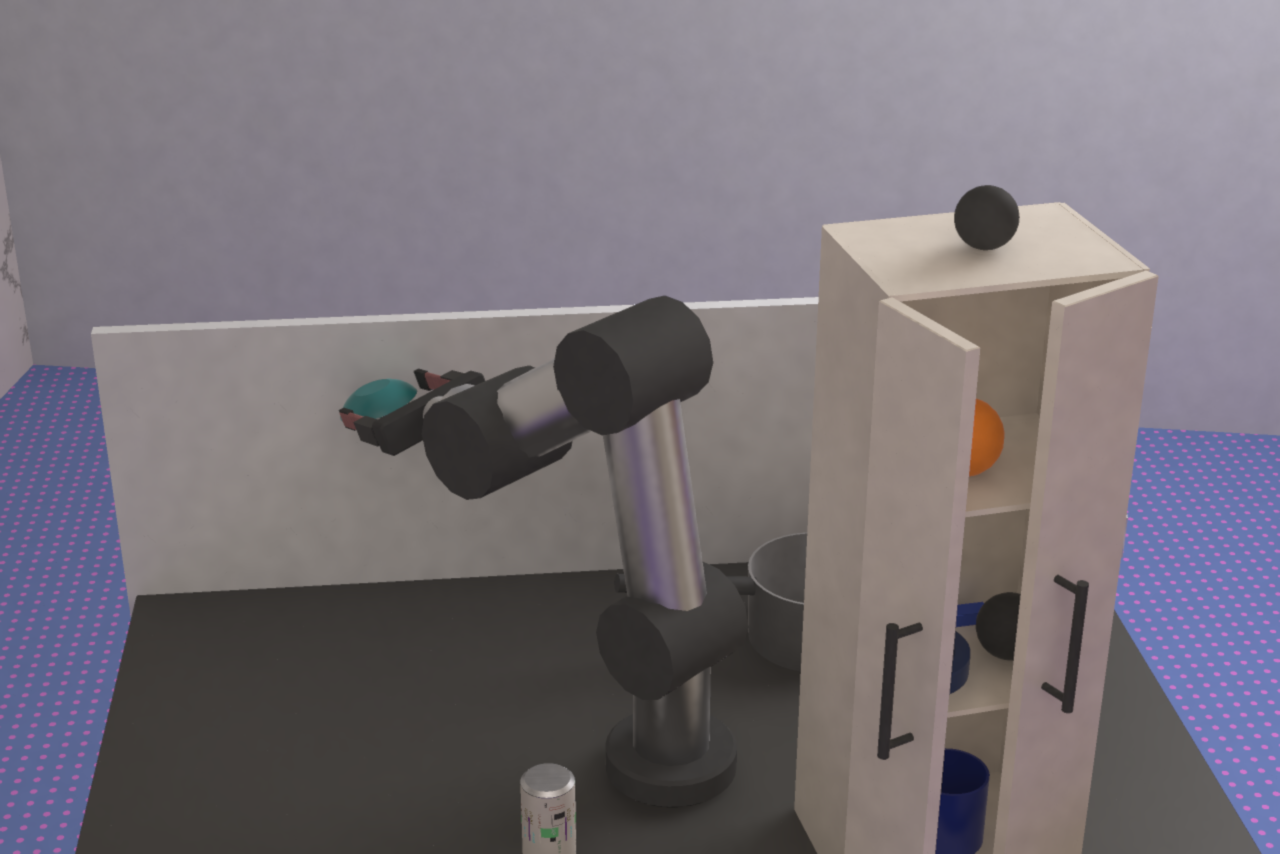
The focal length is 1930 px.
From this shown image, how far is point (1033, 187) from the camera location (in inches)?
172.64

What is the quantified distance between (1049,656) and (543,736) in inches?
25.20

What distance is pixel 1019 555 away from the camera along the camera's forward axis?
1968 millimetres

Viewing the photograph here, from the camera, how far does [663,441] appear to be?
6.283 ft

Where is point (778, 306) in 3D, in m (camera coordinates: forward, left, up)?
(2.335, -0.168, 0.146)

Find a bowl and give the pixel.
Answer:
(380, 397)

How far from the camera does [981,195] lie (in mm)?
1662

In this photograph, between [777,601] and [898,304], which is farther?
[777,601]

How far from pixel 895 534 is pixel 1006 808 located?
0.342 meters

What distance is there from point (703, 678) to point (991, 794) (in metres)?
0.337

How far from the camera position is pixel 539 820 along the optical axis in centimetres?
186.7

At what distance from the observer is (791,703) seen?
221.6 cm

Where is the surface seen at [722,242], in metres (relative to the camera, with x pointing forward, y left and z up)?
(4.541, -0.195, 0.435)

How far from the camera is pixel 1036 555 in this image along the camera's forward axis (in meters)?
1.692

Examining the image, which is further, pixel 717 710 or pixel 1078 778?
pixel 717 710

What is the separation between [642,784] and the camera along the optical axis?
80.21 inches

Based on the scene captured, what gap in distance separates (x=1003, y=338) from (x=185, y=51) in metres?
3.101
